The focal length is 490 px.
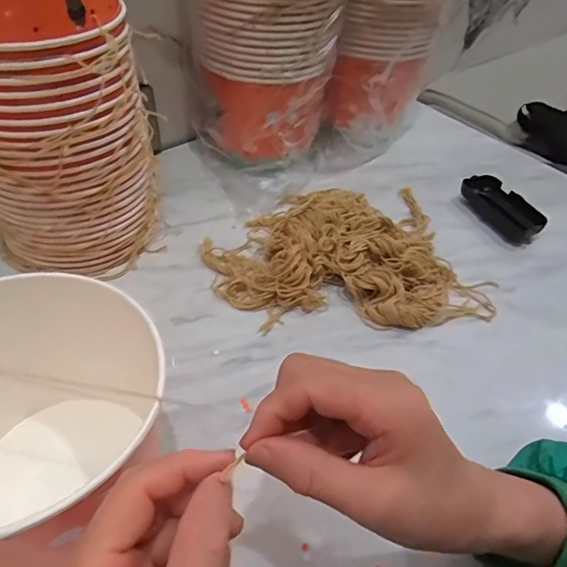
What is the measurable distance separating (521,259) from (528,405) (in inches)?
7.78

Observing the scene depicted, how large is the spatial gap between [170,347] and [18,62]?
255mm

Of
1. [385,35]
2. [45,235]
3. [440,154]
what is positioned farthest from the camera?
[440,154]

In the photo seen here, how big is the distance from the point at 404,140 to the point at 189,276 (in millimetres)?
401

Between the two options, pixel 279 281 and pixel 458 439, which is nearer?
pixel 458 439

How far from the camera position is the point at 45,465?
354 mm

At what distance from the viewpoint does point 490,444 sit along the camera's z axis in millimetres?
408

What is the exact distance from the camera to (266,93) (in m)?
0.558

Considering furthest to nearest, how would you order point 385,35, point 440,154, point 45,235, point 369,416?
point 440,154 > point 385,35 > point 45,235 > point 369,416

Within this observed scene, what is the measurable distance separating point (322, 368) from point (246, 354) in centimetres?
21.7

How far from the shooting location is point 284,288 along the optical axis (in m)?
0.473

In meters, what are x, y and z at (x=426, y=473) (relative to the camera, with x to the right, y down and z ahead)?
(0.064, 0.085, 0.218)

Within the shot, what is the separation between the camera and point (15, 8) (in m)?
0.339

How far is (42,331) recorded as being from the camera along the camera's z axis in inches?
15.56

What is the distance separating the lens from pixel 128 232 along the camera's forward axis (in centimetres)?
49.8

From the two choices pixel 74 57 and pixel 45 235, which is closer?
pixel 74 57

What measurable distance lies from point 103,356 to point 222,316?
0.114m

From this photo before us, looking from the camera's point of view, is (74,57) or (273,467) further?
(74,57)

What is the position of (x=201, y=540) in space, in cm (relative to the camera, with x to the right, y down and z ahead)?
(-3.3, 10.4, 19.8)

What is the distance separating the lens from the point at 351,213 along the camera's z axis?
0.512 meters

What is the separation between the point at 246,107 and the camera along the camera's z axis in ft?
1.915

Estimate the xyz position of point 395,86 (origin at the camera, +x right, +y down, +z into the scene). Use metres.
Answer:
(0.146, -0.256, 0.631)

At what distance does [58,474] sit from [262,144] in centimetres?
41.7
